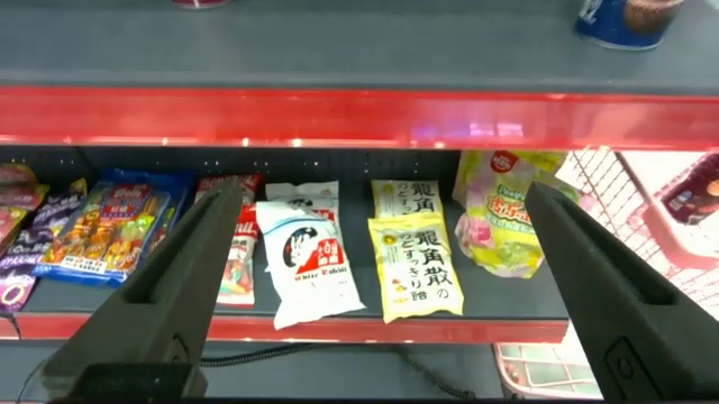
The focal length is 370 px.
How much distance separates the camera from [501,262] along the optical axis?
1.860ft

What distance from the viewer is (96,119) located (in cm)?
25.6

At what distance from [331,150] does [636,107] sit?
1.499ft

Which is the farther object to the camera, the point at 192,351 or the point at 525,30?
the point at 525,30

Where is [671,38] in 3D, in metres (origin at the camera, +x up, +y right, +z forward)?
(0.140, 0.257, 0.303)

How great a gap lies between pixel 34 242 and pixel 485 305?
739 millimetres

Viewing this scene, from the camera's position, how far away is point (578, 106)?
25.5 cm

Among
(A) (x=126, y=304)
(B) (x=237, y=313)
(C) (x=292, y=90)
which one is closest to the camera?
(A) (x=126, y=304)

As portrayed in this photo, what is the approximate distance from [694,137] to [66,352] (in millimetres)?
369

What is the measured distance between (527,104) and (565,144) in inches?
1.76

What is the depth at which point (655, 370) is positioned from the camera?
7.2 centimetres

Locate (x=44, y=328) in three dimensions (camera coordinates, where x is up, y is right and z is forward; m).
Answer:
(-0.181, -0.473, 0.547)

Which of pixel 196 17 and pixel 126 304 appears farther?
pixel 196 17

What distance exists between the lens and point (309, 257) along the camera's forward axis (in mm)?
544

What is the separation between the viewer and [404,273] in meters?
0.559

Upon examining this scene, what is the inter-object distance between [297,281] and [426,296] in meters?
0.189

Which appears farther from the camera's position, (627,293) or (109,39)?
(109,39)

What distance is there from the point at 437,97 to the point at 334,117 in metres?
0.072

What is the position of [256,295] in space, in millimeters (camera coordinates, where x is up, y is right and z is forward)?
(-131, -153, 547)

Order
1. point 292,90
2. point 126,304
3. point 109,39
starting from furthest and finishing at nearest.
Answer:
point 109,39 → point 292,90 → point 126,304

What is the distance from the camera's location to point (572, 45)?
29.1 centimetres

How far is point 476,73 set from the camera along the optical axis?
0.259 m

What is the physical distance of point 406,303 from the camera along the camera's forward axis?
20.93 inches
